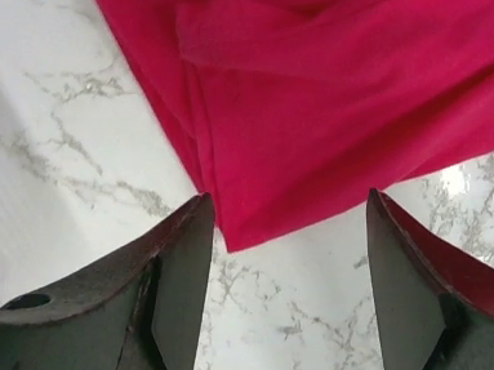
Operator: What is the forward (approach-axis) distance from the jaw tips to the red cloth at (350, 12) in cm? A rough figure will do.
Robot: 11
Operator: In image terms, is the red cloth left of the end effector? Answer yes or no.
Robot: No
